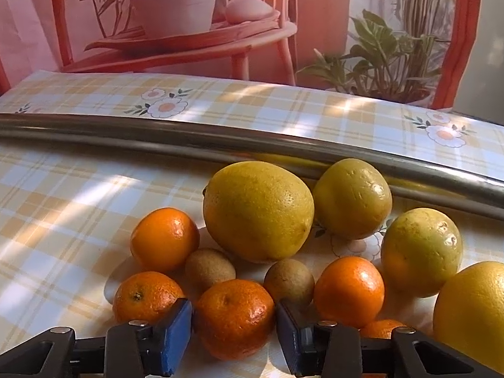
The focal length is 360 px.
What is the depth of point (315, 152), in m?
0.232
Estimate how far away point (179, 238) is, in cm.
19.4
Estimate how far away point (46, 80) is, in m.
0.461
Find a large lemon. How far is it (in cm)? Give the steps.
Location: (352, 196)
Edges: (321, 176), (383, 222)
Size in pixels = √((383 - 321)² + (222 - 176)²) = 77 px
Real size ≈ 4.4 cm
Distance from the camera = focal length × real size / size in pixels = 360 × 4.4 / 77 = 20.6 cm
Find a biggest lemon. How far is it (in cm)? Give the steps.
Location: (256, 207)
Edges: (207, 186), (307, 235)
Size in pixels = √((307 - 207)² + (235 - 186)²) = 111 px
Real size ≈ 6.1 cm
Distance from the camera = focal length × real size / size in pixels = 360 × 6.1 / 111 = 19.8 cm
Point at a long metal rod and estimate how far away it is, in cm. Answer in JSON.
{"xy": [414, 179], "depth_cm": 21.5}
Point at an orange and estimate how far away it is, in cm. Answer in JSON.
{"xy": [350, 287], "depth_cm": 15.8}
